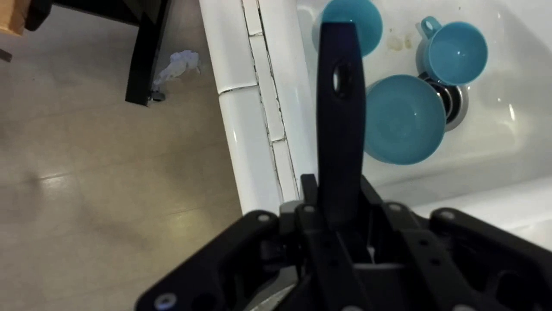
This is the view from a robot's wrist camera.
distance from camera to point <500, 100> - 0.563 m
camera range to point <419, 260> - 0.089 m
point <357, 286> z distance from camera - 0.077 m
